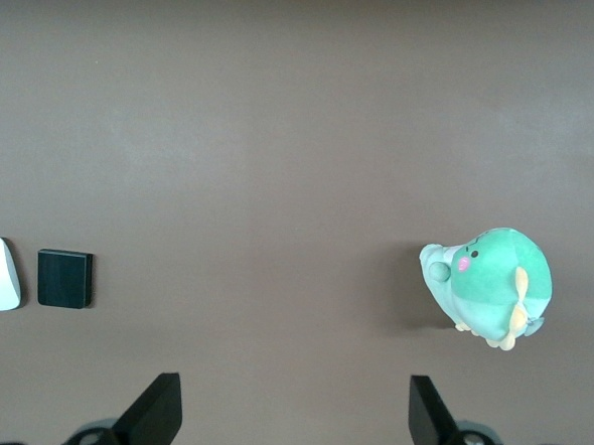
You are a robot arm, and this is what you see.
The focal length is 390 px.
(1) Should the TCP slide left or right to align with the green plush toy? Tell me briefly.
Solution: Right, judging by the image.
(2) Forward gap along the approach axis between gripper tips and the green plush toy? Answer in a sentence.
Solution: The green plush toy is 24.1 centimetres ahead.
